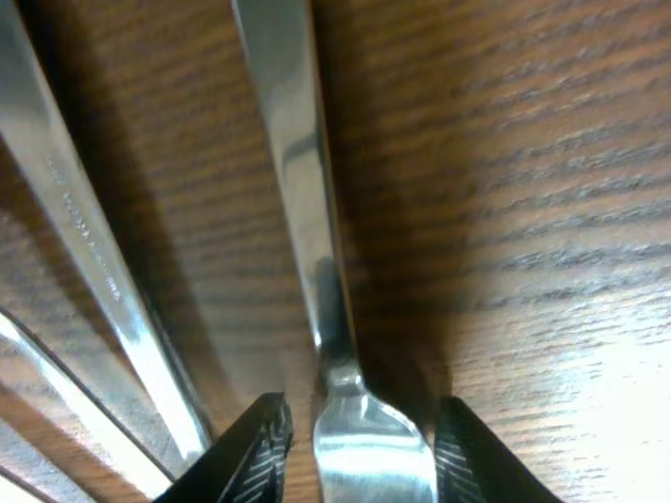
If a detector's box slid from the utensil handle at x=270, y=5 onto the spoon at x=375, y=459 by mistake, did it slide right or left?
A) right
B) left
A) right
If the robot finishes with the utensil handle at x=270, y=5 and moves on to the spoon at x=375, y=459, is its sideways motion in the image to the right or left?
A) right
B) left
A) right
